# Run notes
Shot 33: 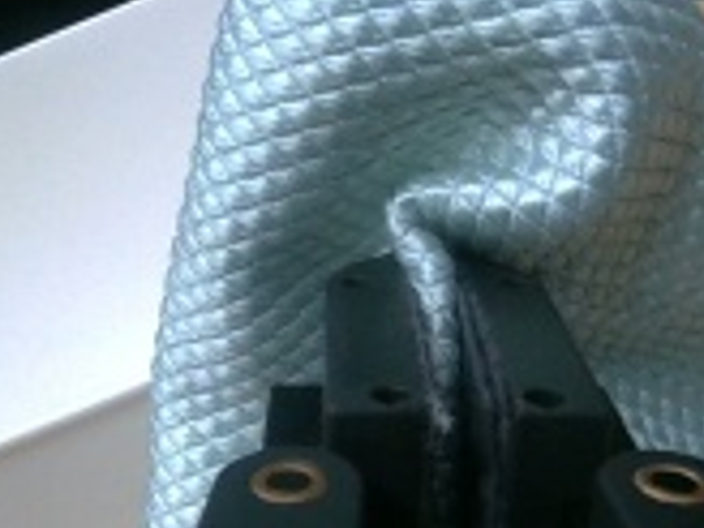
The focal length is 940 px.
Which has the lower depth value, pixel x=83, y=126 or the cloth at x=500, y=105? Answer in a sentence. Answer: The nearer one is the cloth at x=500, y=105.
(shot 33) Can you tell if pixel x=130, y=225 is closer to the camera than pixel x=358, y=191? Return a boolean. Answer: False
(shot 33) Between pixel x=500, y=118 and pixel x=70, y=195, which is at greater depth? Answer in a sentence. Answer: That's pixel x=70, y=195.
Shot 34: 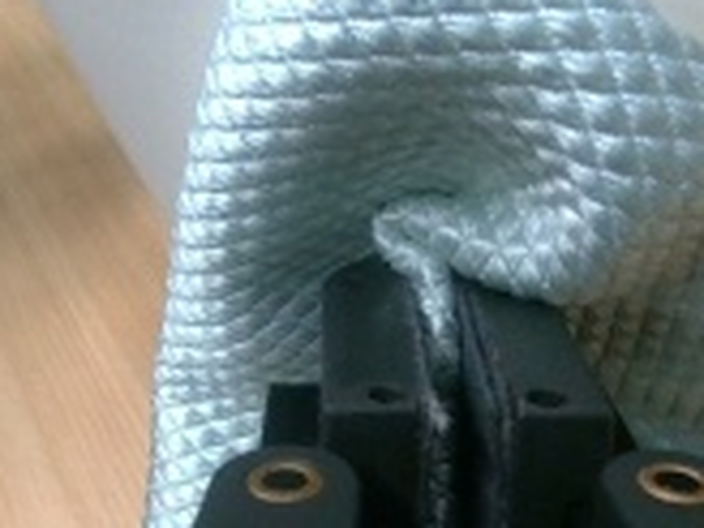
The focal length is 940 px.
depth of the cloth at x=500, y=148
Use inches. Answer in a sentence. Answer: It's 3.5 in away.
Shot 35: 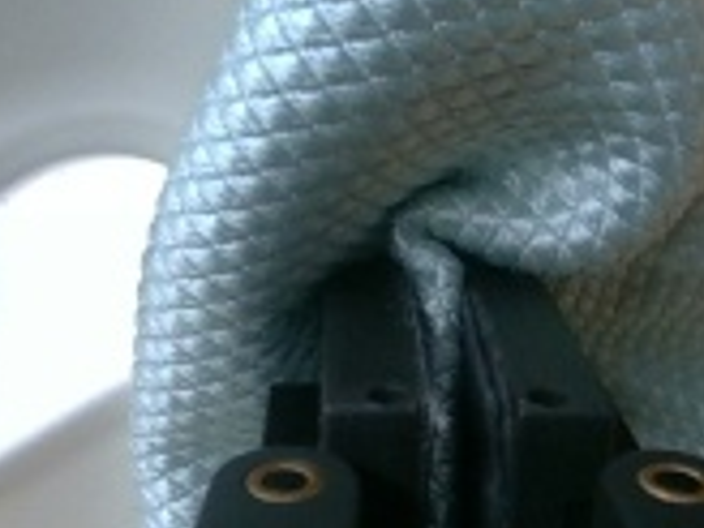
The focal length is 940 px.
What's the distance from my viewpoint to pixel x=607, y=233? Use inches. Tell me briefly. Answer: Around 3.7 in.
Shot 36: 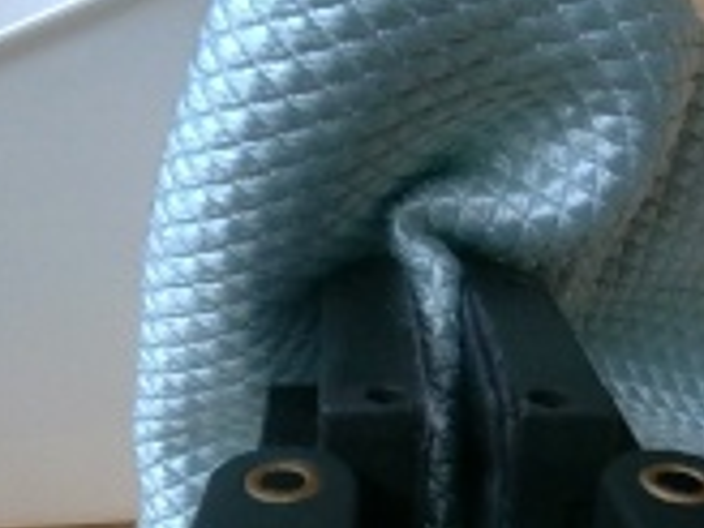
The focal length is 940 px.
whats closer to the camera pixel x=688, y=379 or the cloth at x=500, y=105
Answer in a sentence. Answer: The cloth at x=500, y=105 is closest.
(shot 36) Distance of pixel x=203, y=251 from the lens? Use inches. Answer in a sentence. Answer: I'd estimate 3.7 in.
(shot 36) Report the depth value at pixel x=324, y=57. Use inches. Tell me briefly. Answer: Close to 3.4 in.
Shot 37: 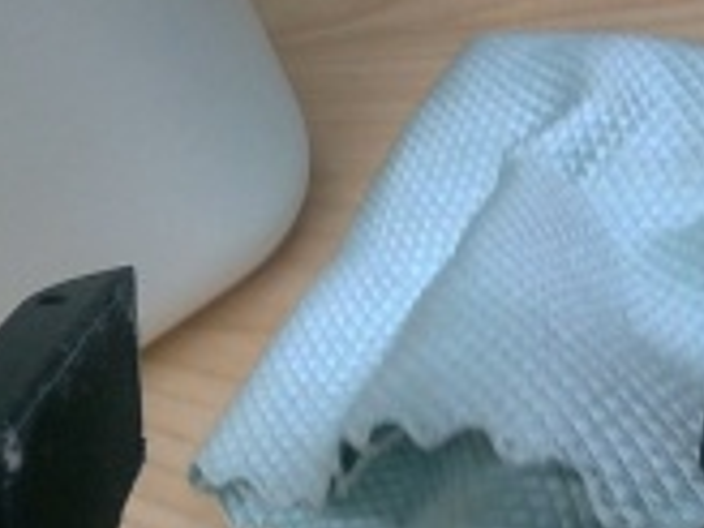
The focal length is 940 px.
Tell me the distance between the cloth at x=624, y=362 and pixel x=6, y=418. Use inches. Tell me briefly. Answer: Somewhere around 3.8 in.
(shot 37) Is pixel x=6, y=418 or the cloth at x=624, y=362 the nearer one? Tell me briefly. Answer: Looks like pixel x=6, y=418.
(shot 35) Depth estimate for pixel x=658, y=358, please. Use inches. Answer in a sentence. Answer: That's 4.5 in.
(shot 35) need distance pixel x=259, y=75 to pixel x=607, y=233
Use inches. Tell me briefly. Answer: 1.5 in
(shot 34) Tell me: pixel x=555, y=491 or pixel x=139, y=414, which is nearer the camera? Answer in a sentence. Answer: It looks like pixel x=555, y=491 is nearer.
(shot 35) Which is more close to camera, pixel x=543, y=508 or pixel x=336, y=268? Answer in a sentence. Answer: Pixel x=543, y=508 sits closer.
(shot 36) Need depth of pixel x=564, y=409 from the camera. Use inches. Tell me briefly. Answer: Roughly 2.9 in from the viewpoint.
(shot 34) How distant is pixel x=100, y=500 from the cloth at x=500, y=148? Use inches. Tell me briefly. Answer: Approximately 6.2 in.
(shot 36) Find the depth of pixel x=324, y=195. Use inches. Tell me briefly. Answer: Somewhere near 3.7 in.
